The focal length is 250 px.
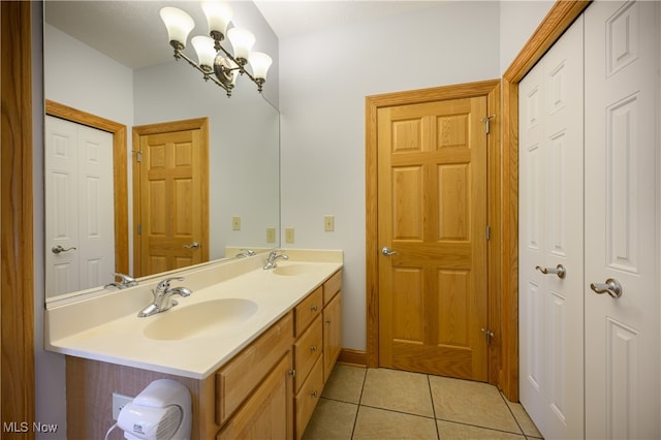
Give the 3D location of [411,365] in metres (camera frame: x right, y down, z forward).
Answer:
(0.59, 1.06, 1.80)

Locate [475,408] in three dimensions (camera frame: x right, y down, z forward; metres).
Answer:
(0.86, 1.12, 1.46)

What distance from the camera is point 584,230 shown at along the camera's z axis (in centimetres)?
99

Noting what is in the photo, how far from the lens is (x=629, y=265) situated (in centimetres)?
80

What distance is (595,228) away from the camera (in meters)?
0.93

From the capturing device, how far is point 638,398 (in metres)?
0.77

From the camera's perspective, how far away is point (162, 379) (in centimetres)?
63

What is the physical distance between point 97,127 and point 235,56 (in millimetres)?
895

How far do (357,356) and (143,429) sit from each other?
159 centimetres

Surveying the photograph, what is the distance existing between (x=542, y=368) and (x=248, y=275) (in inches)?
66.6

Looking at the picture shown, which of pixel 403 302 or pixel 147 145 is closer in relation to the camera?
pixel 147 145

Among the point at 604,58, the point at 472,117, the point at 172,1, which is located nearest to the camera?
the point at 604,58

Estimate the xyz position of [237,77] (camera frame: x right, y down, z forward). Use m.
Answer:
(-0.59, -0.90, 1.55)

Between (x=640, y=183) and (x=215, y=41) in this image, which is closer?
(x=640, y=183)

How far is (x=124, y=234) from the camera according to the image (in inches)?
38.3

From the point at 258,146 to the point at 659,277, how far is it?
1.98 metres

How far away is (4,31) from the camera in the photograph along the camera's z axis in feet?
2.17

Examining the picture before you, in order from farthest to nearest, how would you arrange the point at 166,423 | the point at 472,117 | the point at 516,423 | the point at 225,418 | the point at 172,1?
the point at 472,117, the point at 516,423, the point at 172,1, the point at 225,418, the point at 166,423

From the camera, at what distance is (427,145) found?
174cm

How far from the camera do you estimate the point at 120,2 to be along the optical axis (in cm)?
94

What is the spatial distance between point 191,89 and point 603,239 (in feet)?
6.15

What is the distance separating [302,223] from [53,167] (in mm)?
1412
